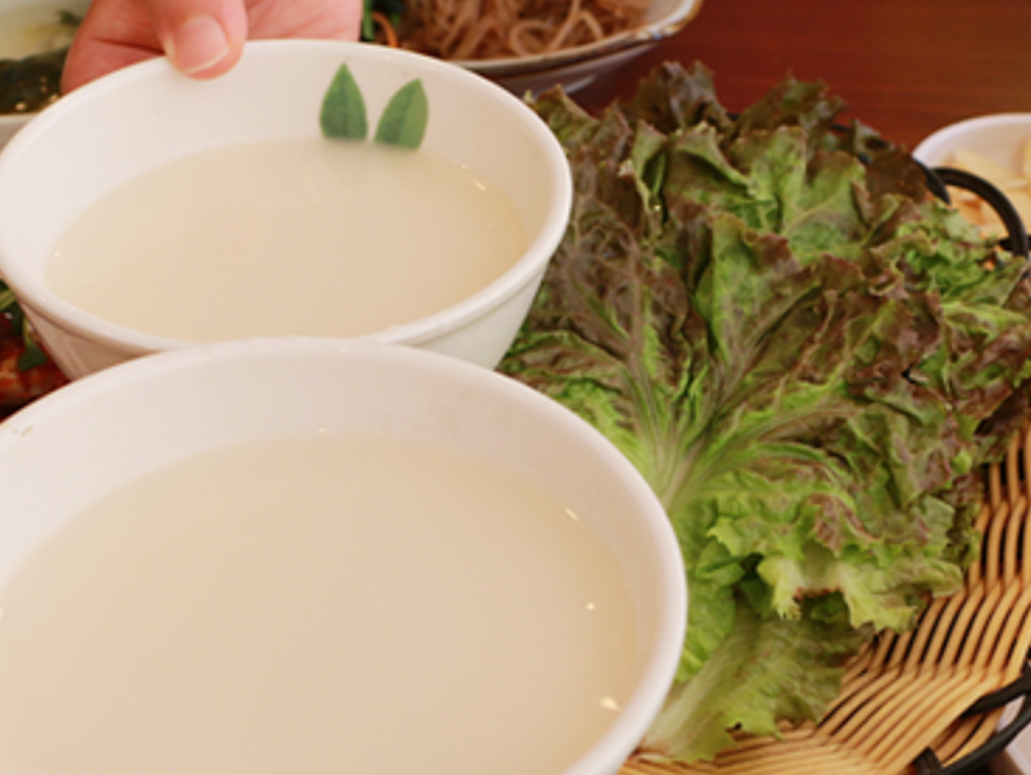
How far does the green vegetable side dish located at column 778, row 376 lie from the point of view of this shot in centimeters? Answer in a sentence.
Relative to the camera, the green vegetable side dish located at column 778, row 376 sits at a depth of 43.1 cm.
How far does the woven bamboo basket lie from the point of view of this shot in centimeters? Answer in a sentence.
Relative to the camera, the woven bamboo basket sits at a depth of 38.2 cm.
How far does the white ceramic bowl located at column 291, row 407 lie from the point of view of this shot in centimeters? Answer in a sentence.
Relative to the camera, the white ceramic bowl located at column 291, row 407 sits at a depth of 31.9 cm.
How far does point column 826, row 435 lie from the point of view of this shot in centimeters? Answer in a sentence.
Relative to the camera, point column 826, row 435 sits at a depth of 41.5 cm.
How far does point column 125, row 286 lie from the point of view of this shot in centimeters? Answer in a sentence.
Relative to the camera, point column 125, row 286 sits at a depth of 37.9 cm.
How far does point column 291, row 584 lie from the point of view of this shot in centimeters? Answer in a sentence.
Relative to the camera, point column 291, row 584 sits at a depth of 30.3 cm.
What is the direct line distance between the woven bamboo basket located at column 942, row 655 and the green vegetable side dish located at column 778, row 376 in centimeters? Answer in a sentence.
As the crow flies, the woven bamboo basket located at column 942, row 655 to the green vegetable side dish located at column 778, row 376 is 8.2 cm.
